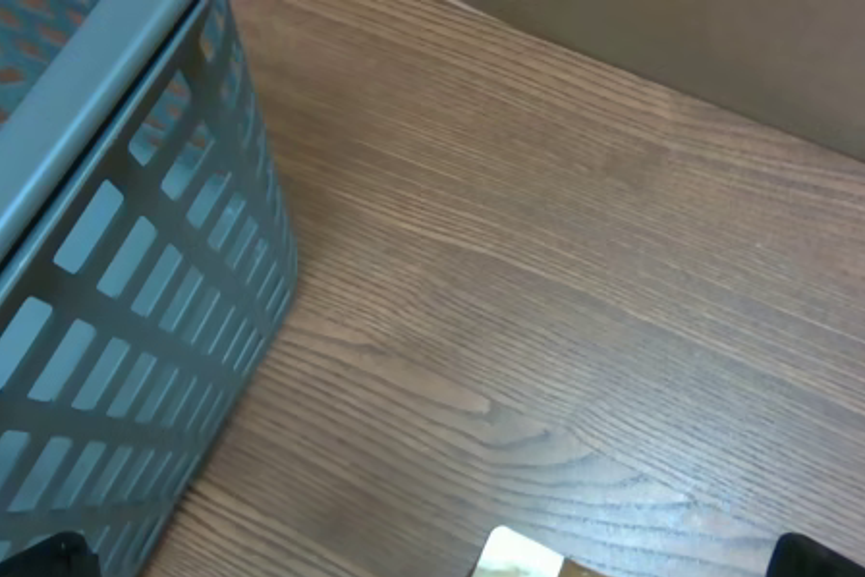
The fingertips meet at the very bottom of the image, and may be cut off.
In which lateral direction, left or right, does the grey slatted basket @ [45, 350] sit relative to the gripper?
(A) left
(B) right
A
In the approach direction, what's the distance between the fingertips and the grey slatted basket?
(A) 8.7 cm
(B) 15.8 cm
A
